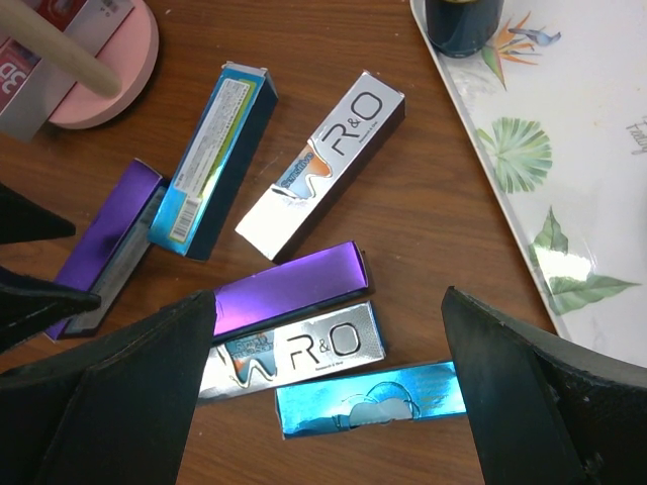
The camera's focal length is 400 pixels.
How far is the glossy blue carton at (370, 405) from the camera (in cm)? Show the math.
Actual size: about 3.6 cm
Opposite edges: (365, 374), (373, 423)
Size in pixels = sqrt((373 - 365)^2 + (423 - 374)^2) = 50 px
Distance from the camera = focal length * actual size / size in pixels = 400 * 3.6 / 50 = 28.8 cm
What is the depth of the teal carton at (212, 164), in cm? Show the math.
Actual size: about 19.0 cm
Opposite edges: (175, 251), (255, 68)
Size in pixels = sqrt((255 - 175)^2 + (251 - 68)^2) = 200 px
Distance from the camera = focal length * actual size / size in pixels = 400 * 19.0 / 200 = 38.0 cm
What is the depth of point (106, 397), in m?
0.080
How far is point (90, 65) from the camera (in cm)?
38.4
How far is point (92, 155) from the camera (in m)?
0.455
